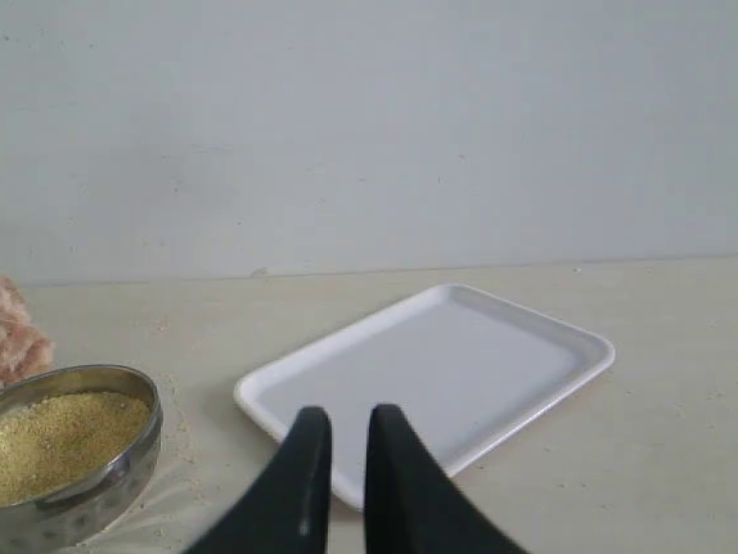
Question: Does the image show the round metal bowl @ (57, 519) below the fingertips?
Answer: Yes.

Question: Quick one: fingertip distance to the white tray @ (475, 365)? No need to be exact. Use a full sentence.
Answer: The gap between the jaw tips and the white tray is about 41 centimetres.

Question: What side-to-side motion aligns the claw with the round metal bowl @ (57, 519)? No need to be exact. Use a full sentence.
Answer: Taken left-right from the claw, the round metal bowl is located 16 centimetres left.

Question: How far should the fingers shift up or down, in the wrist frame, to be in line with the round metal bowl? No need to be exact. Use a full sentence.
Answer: In the wrist camera image, the vertical offset of the round metal bowl from the gripper's pointing line is 17 centimetres down.

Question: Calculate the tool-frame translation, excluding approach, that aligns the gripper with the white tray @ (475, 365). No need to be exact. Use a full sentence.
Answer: To center the white tray @ (475, 365) on the tool axis, the gripper moves 10 centimetres right and 17 centimetres down.

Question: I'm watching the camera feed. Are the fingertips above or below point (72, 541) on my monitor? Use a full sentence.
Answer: The fingertips appear above point (72, 541) in the photo.

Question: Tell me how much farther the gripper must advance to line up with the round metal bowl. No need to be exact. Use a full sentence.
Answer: To be level with the round metal bowl, the gripper must still advance 18 centimetres.

